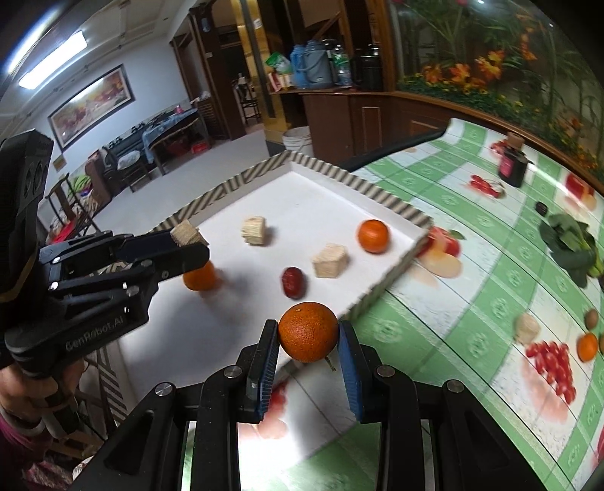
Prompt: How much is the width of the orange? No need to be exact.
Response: 3 centimeters

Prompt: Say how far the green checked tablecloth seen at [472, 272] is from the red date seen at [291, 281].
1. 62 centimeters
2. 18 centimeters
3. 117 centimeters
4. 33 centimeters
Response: 2. 18 centimeters

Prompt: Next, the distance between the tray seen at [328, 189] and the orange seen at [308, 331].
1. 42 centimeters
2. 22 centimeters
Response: 2. 22 centimeters

